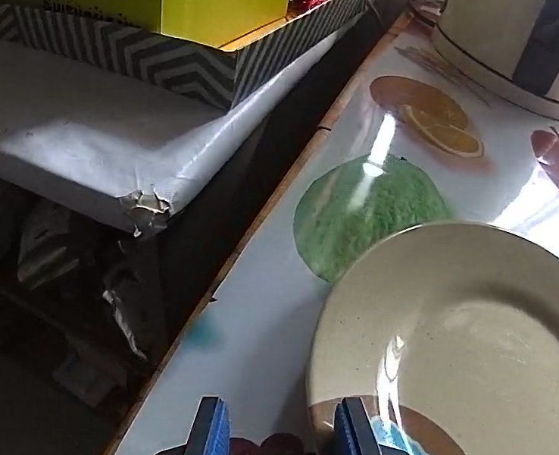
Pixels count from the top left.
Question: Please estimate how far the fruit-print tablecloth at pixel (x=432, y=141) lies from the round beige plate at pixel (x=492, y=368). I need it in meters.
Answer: 0.139

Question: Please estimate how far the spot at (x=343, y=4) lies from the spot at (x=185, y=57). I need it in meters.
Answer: 0.155

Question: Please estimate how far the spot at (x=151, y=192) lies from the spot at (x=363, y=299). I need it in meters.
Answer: 0.102

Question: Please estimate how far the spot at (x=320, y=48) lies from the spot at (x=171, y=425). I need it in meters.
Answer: 0.285

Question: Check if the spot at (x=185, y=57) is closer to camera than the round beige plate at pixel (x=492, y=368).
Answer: No.

